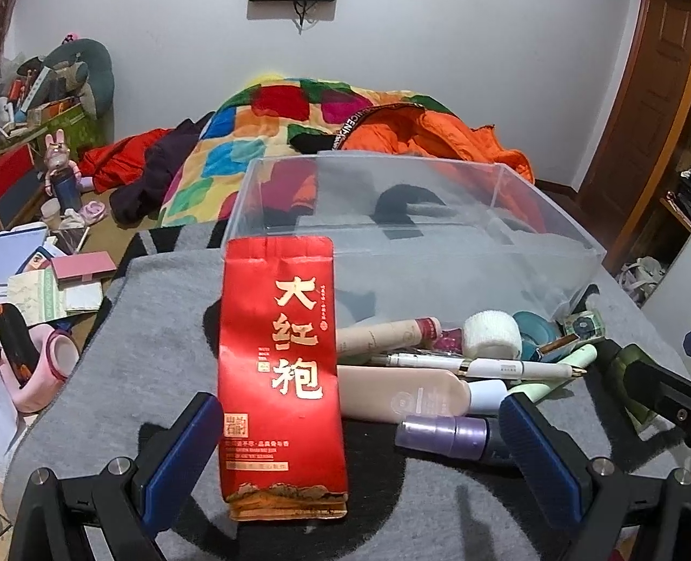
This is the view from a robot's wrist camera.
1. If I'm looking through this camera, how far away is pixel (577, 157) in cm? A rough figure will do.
~189 centimeters
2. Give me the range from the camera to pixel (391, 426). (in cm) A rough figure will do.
~17 centimeters
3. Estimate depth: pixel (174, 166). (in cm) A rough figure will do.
~75 centimeters
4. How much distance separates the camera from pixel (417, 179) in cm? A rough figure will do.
~31 centimeters
